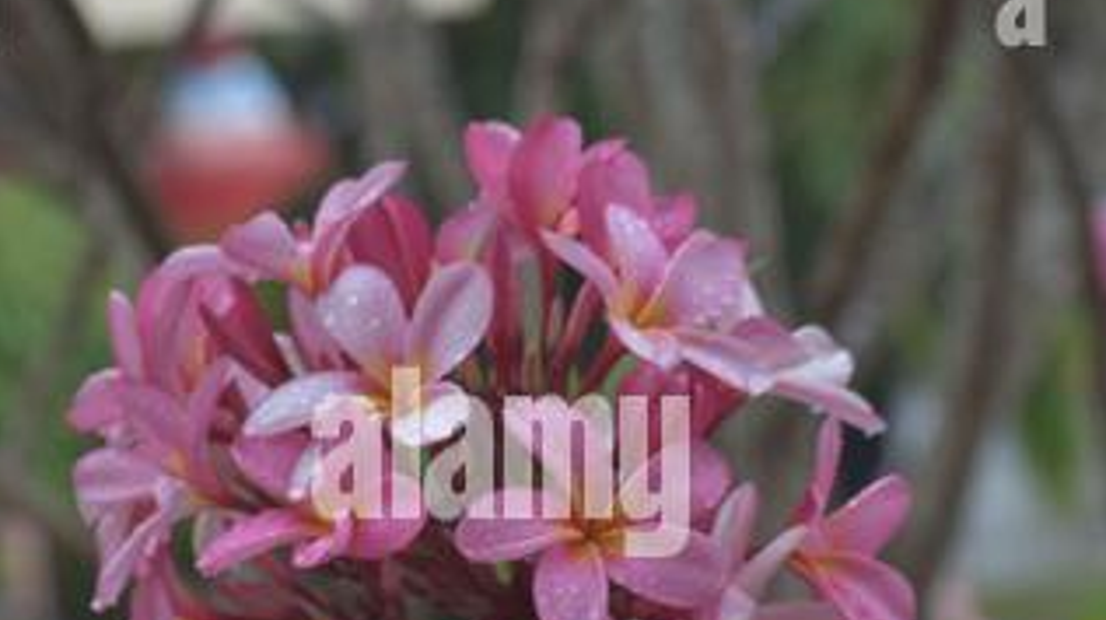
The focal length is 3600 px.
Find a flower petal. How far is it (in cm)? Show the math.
Position in the image: (302, 401)
Endpoints: (246, 429), (362, 376)
Span in the image = sqrt((362 - 246)^2 + (429 - 376)^2) = 128 px
Actual span: about 3.2 cm
Depth = focal length * actual span / span in the image = 3600 * 3.2 / 128 = 90.0 cm
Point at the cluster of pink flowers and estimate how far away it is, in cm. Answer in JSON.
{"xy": [498, 576], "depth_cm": 96.6}
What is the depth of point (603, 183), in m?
0.956
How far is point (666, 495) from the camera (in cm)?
90.8
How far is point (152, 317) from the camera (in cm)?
96.8
